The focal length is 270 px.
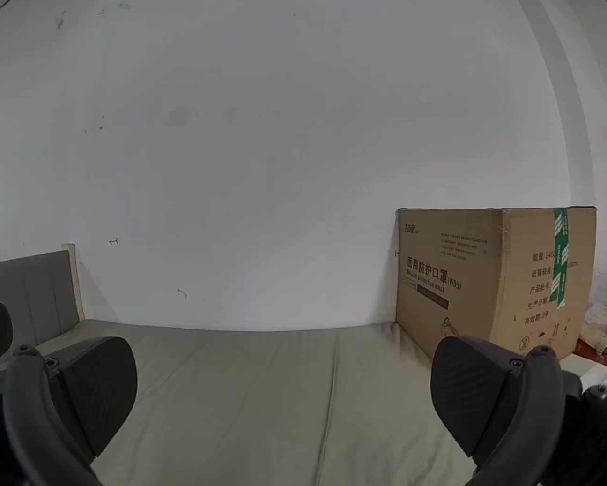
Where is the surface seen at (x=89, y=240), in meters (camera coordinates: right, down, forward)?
(-1.004, 0.014, 0.984)

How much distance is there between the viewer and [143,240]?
1.010m

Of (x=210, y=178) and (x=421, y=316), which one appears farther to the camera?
(x=210, y=178)

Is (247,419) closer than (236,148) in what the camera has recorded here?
Yes

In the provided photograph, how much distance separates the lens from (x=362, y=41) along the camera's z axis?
0.982m

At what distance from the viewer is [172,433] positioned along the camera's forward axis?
0.460m

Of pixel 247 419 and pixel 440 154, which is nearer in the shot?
pixel 247 419

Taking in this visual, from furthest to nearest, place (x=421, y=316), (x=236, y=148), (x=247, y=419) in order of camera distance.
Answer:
(x=236, y=148) > (x=421, y=316) > (x=247, y=419)

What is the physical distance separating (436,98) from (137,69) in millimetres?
1448

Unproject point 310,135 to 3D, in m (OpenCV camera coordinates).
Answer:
(0.034, -0.435, 1.025)

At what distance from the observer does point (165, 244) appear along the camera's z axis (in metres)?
1.021

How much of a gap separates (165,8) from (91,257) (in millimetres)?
1337

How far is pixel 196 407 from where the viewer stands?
57.3cm

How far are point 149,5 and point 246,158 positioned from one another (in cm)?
110.2

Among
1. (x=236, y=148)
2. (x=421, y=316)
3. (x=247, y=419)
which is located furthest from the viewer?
(x=236, y=148)

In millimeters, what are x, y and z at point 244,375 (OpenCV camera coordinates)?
(-172, 412, 748)

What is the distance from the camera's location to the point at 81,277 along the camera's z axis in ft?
3.270

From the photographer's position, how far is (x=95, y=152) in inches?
37.06

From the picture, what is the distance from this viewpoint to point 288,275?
1.079 meters

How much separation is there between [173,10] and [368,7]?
1.011m

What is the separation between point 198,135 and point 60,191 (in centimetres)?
81.6

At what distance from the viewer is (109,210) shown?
980mm

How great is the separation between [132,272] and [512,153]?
1981mm
